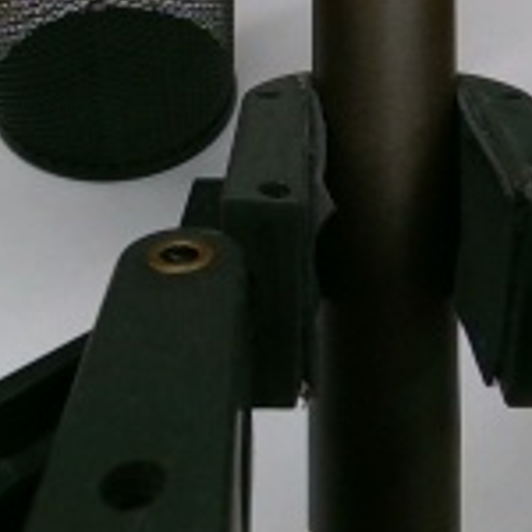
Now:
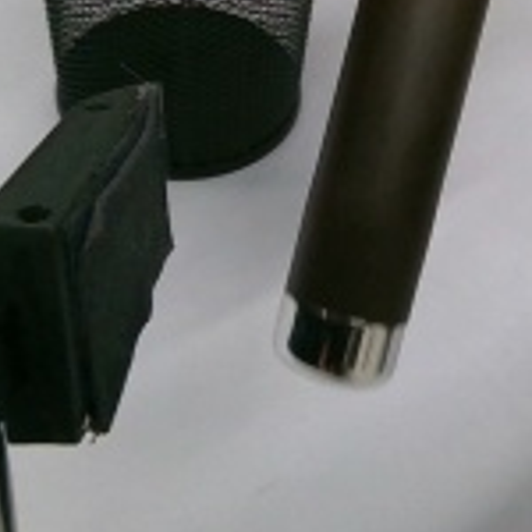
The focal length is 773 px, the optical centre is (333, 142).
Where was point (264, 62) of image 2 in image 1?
[194, 57]
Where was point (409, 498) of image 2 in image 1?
hidden
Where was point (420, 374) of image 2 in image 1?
hidden
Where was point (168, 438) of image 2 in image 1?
hidden
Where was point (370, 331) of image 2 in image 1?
moved
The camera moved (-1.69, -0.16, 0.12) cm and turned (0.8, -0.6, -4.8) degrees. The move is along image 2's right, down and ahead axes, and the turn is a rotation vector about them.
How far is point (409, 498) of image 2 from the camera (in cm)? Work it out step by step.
Same point in image 1: hidden, so can't triangulate
Depth by eye ≈ 18.8 cm
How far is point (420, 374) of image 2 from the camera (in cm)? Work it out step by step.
Same point in image 1: hidden, so can't triangulate
Depth by eye ≈ 21.1 cm
